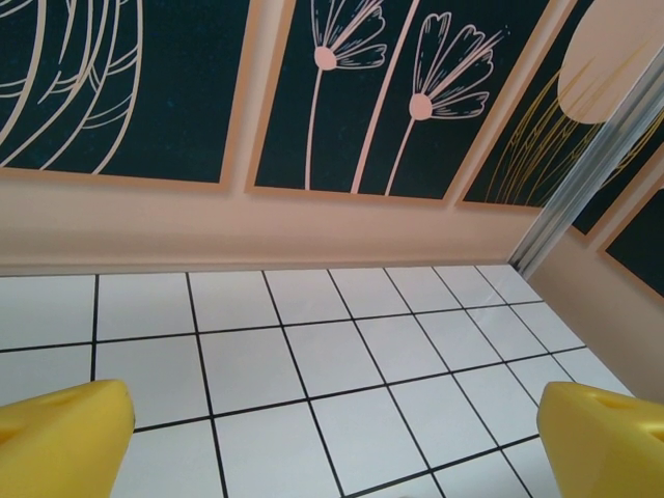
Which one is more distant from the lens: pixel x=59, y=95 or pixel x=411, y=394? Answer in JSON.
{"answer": "pixel x=411, y=394"}
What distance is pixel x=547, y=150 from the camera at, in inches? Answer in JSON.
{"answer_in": 26.2}
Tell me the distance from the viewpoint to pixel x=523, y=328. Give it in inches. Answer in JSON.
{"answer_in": 25.3}
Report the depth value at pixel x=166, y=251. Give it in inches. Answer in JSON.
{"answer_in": 20.7}
